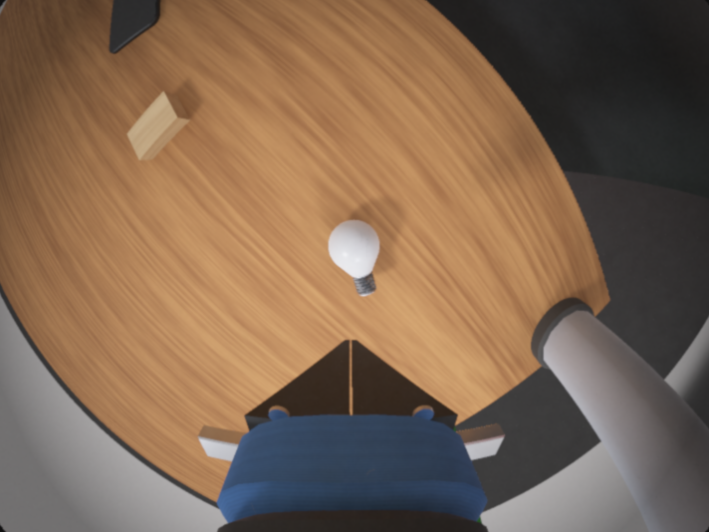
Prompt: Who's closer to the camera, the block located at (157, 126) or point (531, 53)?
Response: the block located at (157, 126)

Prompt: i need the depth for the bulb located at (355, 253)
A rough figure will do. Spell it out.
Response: nineteen centimetres

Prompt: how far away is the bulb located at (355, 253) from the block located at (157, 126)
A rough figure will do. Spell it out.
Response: twenty-one centimetres

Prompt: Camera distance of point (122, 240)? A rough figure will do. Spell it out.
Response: twenty-three centimetres

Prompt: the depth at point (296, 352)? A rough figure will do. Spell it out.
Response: twenty-seven centimetres

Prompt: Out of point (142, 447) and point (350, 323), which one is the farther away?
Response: point (142, 447)

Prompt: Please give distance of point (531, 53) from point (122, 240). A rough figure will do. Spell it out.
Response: seventy centimetres

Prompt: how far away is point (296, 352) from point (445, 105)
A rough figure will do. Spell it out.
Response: twenty-seven centimetres

